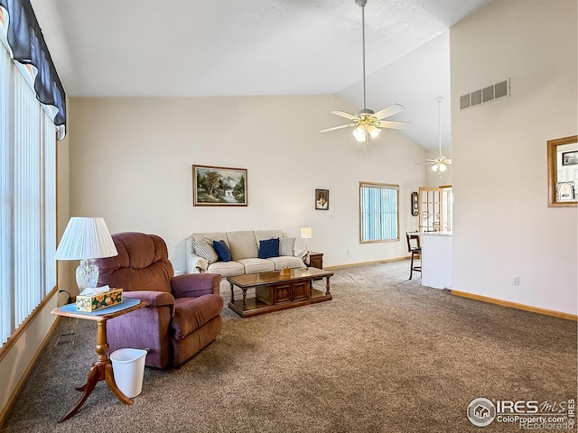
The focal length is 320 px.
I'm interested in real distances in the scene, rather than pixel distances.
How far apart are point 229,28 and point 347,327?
11.6 ft

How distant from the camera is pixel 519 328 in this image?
3.32 m

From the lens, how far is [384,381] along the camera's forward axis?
7.54 ft

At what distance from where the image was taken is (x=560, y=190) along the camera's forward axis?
365cm

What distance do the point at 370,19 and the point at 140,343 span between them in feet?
14.7

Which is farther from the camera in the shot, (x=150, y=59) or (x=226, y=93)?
(x=226, y=93)

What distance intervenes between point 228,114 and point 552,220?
16.7 feet

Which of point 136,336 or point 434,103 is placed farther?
point 434,103

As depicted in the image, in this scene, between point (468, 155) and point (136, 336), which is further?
point (468, 155)

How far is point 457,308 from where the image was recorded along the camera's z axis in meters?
4.08

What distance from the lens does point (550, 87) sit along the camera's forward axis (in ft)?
12.1

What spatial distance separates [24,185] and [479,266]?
17.3ft

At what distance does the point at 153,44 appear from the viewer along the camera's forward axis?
3.44 metres

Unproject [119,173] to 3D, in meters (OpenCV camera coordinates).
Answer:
(-2.66, -0.67, 4.95)

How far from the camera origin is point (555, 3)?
3.60 metres

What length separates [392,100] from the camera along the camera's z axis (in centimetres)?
686

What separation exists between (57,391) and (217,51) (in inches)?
148

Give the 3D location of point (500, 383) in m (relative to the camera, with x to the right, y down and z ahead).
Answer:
(1.51, 1.19, 2.25)

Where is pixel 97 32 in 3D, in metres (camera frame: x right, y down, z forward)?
(-1.85, -1.78, 3.05)

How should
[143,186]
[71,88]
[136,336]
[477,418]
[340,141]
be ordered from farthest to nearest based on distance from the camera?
[340,141] > [143,186] > [71,88] > [136,336] > [477,418]

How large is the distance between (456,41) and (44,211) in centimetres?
572

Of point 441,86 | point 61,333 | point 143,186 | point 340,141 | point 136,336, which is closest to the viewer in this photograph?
point 136,336

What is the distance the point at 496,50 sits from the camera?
4191mm
